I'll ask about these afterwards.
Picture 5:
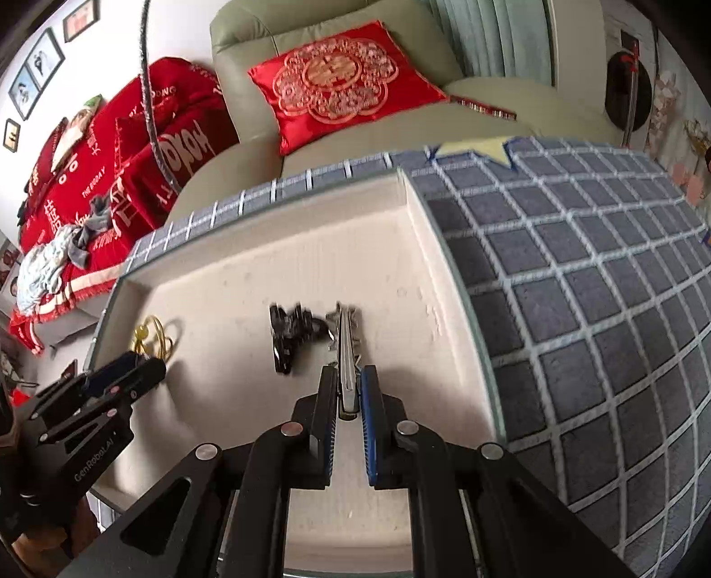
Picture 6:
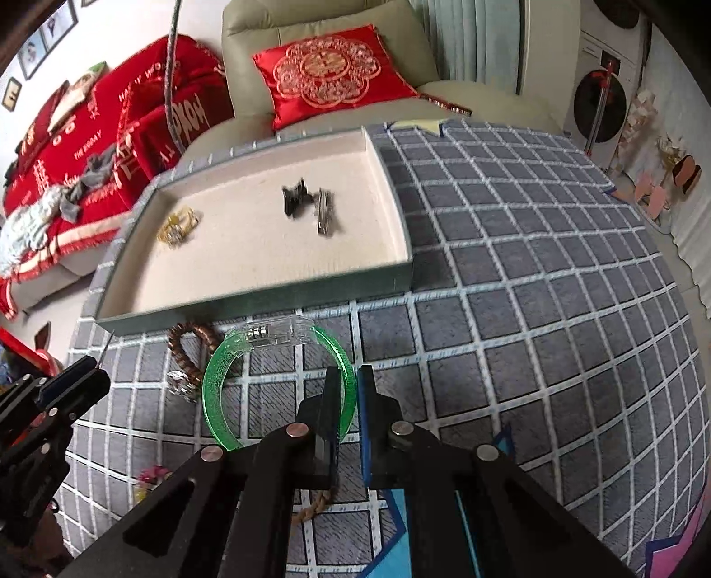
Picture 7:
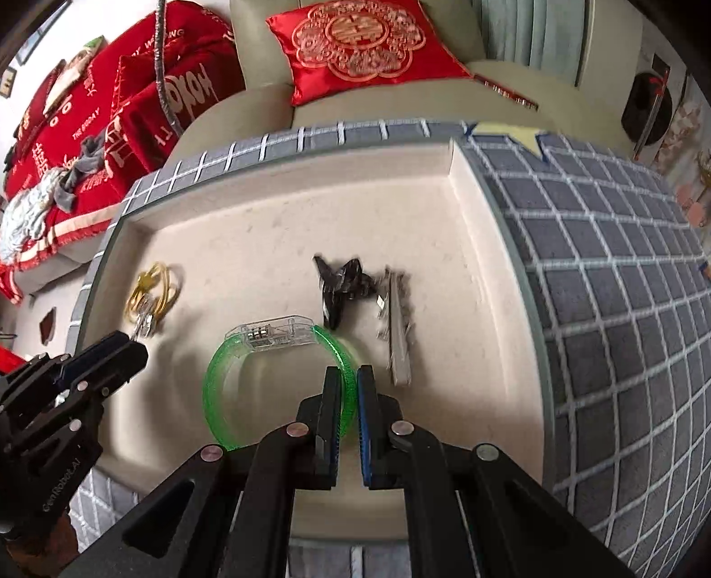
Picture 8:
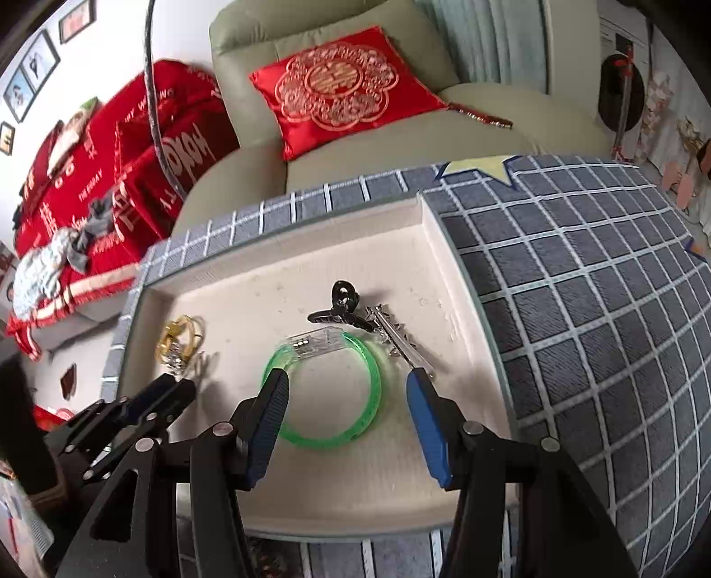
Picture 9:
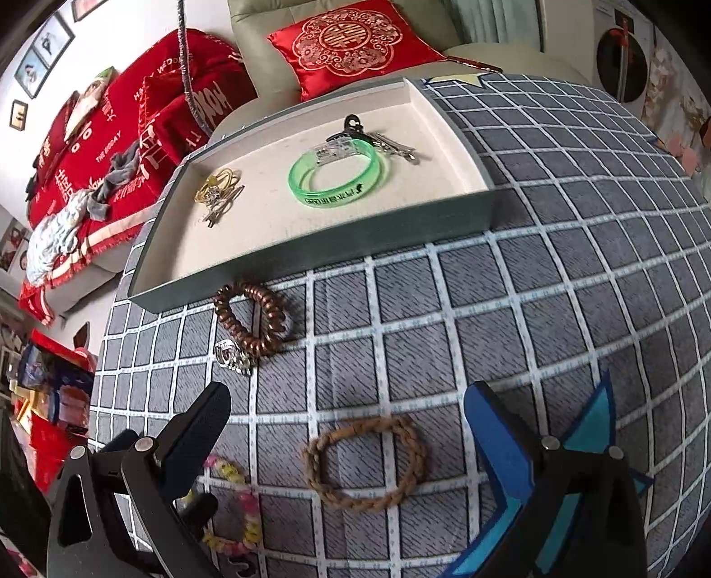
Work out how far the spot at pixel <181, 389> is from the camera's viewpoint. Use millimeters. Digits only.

166

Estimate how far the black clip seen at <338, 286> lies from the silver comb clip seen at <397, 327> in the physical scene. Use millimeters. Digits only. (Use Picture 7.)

35

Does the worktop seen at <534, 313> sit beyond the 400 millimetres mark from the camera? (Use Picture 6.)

No.

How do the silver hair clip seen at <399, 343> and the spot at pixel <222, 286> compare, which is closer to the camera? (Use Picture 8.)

silver hair clip seen at <399, 343>

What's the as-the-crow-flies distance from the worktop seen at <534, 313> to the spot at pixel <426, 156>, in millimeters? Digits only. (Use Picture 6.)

216

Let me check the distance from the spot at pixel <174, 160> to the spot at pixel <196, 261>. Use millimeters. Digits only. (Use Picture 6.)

672

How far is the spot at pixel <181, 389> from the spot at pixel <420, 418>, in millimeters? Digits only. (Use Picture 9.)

167

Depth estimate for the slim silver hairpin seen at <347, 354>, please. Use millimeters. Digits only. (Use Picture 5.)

133

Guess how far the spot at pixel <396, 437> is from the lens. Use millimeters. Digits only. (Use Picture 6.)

68

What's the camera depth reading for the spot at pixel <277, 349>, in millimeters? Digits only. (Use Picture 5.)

138

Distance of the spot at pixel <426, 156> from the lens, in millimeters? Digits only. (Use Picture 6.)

295

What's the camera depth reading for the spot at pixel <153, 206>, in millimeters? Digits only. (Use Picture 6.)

286

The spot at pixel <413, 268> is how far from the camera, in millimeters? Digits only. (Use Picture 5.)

163

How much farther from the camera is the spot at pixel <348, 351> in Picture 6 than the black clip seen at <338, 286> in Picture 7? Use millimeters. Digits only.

40

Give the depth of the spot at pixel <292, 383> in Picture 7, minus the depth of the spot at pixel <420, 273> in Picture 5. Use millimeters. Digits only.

-29

